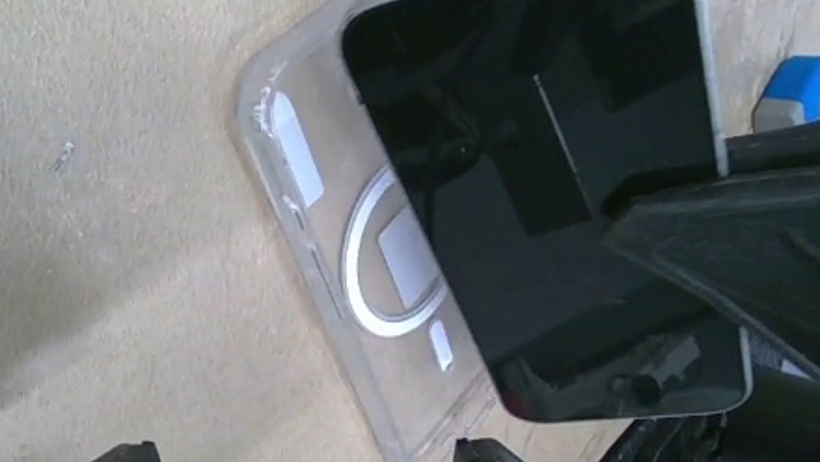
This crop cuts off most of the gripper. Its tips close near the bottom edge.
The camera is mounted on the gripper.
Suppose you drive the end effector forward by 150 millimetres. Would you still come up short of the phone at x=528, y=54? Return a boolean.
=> false
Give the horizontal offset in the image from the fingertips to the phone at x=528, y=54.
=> right by 4.3 centimetres
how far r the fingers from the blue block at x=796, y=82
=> about 39.2 centimetres
